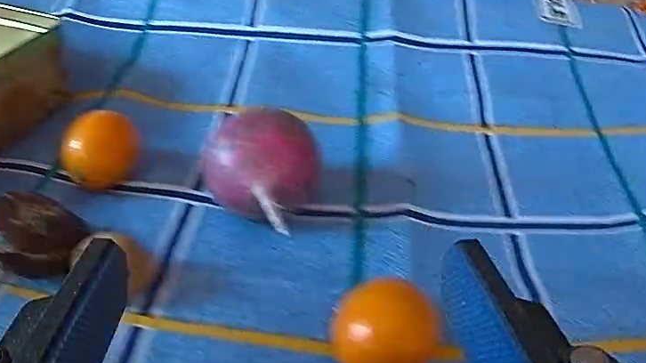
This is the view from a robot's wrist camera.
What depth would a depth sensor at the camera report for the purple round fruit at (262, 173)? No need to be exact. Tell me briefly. Around 218 millimeters.
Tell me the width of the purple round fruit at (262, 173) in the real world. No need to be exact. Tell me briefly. Around 50 millimeters across.
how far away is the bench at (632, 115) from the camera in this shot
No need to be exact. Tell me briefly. 307 millimeters, roughly.
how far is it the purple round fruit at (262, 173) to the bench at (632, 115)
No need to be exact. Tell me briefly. About 256 millimeters apart.
